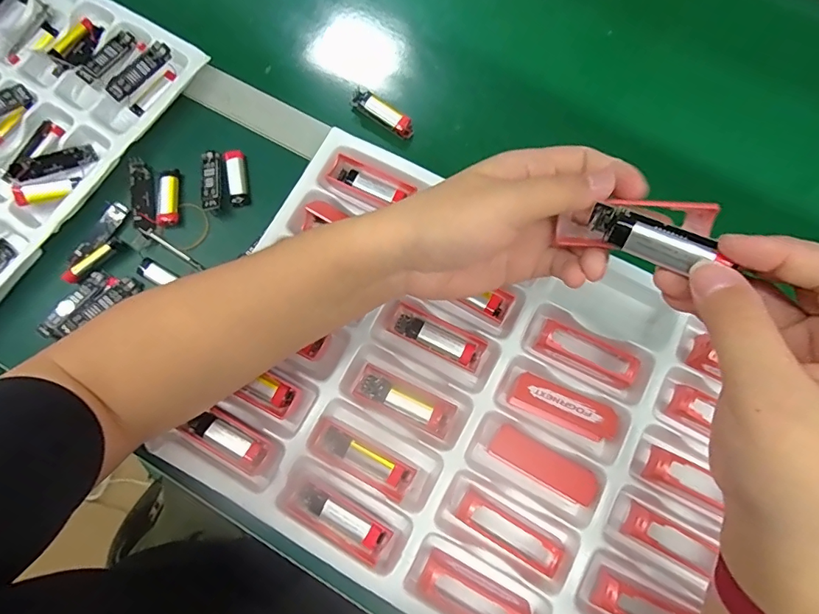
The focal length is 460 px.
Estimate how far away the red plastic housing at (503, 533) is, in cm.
34.4
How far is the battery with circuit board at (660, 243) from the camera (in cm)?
22.4
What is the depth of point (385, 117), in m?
0.443
